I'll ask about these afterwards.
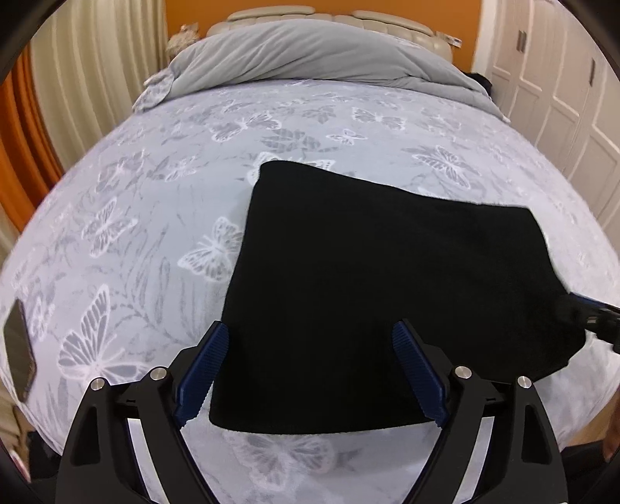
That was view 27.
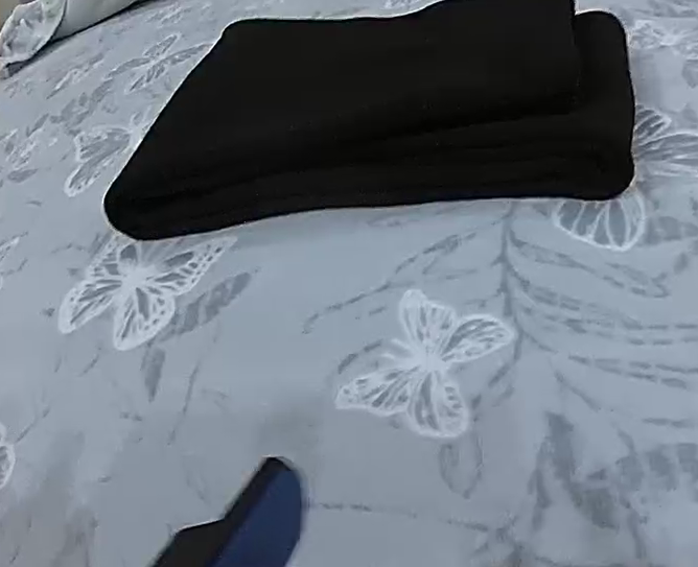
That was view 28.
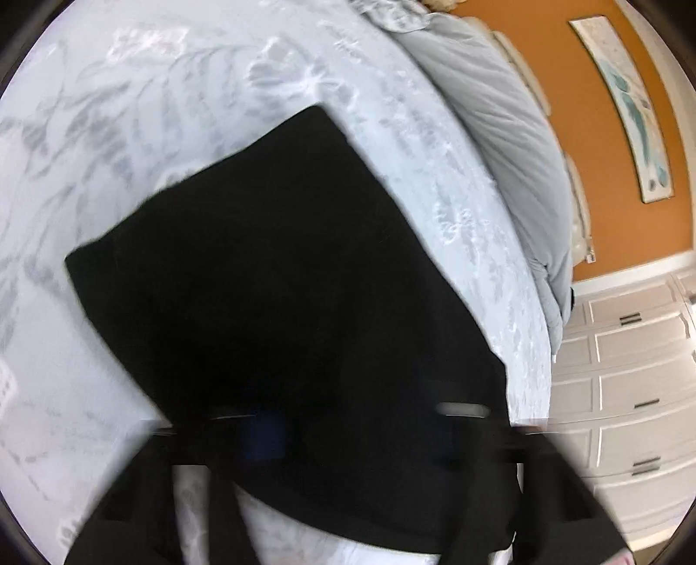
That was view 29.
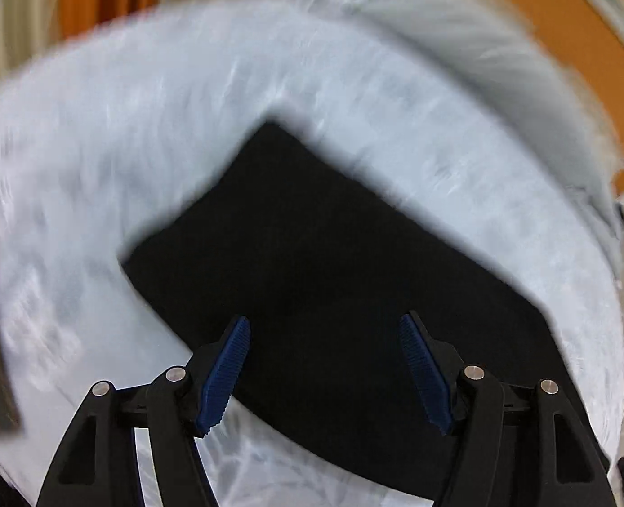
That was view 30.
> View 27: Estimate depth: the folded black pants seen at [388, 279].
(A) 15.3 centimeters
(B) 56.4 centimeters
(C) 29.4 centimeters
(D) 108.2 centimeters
A
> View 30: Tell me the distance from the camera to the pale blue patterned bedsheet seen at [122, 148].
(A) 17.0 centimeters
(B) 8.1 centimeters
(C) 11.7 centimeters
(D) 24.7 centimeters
A
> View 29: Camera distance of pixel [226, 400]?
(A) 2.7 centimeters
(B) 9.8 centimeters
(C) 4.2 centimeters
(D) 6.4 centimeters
B
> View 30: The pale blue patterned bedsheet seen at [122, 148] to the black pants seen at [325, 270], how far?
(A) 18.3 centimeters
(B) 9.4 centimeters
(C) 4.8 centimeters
A
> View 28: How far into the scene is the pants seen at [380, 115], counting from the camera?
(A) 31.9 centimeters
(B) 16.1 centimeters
A
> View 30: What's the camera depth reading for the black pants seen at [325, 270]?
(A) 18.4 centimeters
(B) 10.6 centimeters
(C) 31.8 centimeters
A
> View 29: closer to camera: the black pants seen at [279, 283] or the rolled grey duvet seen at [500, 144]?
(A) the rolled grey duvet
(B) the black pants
B
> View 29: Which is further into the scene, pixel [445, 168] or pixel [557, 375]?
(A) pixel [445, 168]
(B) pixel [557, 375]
B
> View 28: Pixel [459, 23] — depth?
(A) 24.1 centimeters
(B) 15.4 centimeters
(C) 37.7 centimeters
C
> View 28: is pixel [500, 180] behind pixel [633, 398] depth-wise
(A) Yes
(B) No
A
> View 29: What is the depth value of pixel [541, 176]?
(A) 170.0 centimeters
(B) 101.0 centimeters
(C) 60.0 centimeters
C
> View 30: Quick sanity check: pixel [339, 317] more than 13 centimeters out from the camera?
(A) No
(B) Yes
B
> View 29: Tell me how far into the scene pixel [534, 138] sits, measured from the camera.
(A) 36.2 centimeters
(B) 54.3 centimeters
B
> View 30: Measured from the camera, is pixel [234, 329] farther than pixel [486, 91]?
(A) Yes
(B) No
B
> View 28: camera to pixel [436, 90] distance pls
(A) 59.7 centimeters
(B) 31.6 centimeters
B
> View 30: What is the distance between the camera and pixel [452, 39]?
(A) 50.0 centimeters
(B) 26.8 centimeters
A
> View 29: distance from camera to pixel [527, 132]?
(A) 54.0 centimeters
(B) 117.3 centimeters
A
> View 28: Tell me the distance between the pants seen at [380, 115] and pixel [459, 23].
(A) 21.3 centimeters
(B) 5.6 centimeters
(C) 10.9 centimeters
C
